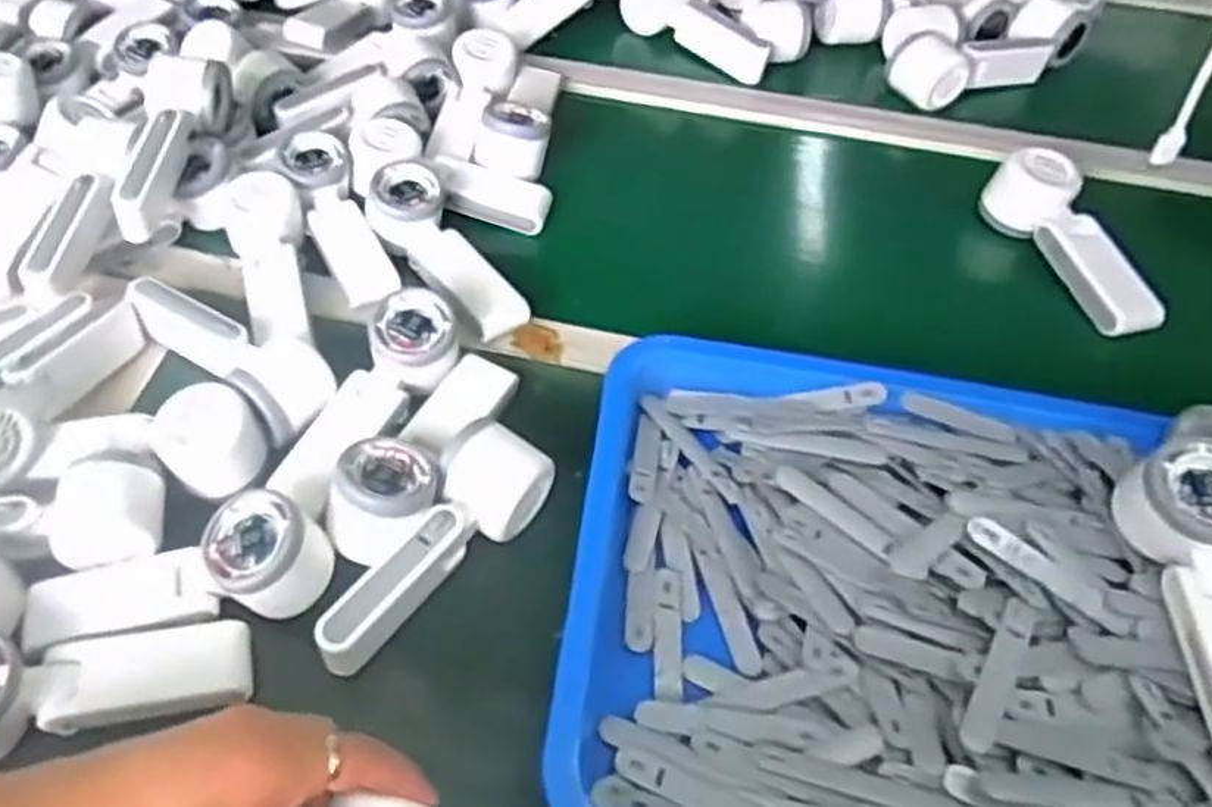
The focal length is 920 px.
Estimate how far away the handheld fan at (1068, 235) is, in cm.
71.4
